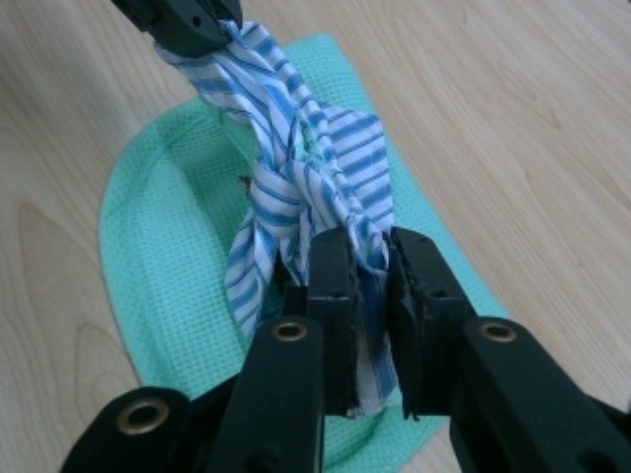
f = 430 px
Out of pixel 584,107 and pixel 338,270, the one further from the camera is pixel 584,107.
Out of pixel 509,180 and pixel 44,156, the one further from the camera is pixel 509,180.
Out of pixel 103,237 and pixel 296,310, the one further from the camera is pixel 103,237.
